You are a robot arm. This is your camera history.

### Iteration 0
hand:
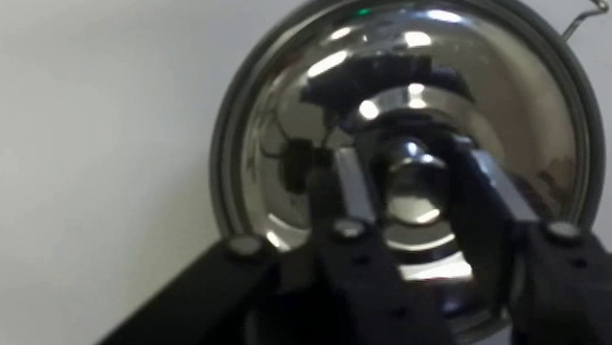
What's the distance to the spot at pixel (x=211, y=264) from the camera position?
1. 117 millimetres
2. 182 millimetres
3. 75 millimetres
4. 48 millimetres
1.
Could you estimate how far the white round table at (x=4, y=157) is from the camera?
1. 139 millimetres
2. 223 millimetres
2.
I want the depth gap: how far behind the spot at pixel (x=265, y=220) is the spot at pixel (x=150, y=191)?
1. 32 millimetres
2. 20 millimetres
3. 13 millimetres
1.
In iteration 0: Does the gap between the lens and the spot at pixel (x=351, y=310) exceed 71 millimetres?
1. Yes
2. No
1.

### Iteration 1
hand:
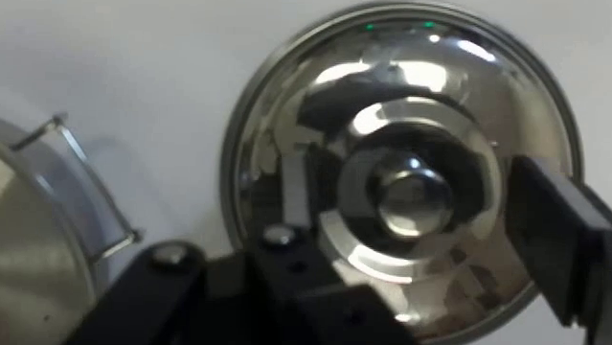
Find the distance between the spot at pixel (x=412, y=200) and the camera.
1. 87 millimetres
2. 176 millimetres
2.
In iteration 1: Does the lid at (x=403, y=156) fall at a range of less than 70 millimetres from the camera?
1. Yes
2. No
2.
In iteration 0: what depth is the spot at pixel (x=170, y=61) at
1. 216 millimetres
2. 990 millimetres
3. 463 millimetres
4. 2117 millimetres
1.
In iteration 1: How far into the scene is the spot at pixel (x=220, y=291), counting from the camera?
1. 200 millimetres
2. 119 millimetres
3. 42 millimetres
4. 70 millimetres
2.
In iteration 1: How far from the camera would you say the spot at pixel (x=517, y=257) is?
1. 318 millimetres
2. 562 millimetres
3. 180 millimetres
3.
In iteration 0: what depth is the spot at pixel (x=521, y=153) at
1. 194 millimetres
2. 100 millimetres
1.
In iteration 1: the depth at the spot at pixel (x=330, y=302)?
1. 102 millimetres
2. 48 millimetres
1.
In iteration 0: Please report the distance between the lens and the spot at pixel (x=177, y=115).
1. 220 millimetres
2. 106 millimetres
1.
